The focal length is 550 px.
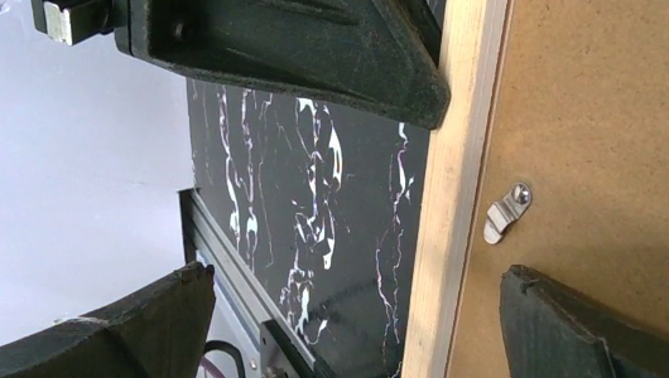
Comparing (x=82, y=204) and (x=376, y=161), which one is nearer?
(x=376, y=161)

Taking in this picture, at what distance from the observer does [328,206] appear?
27.4cm

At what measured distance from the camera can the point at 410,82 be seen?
145 millimetres

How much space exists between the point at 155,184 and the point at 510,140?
45.1 centimetres

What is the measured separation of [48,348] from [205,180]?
41.6 cm

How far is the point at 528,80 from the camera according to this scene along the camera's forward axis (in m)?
0.133

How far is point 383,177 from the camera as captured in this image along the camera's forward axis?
22.4cm

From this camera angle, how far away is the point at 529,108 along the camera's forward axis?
0.442ft

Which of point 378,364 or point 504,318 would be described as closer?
point 504,318

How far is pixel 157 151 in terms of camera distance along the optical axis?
0.525 m

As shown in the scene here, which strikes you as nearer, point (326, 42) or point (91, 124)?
point (326, 42)

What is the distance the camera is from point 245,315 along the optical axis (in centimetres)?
45.3

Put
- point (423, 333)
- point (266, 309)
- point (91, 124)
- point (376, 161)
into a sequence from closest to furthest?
1. point (423, 333)
2. point (376, 161)
3. point (266, 309)
4. point (91, 124)

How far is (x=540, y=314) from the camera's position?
0.109 m

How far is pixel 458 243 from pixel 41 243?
461mm

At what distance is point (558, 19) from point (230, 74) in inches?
3.29

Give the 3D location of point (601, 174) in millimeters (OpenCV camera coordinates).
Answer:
(60, -3, 118)

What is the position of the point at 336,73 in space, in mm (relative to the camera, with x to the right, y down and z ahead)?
(1, -31, 150)

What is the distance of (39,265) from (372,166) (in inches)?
16.19

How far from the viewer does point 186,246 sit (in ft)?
1.908

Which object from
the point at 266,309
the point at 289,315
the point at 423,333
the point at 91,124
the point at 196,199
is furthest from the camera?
the point at 196,199

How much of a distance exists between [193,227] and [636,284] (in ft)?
1.653

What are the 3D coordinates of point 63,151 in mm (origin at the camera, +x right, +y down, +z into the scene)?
(-230, -31, 488)
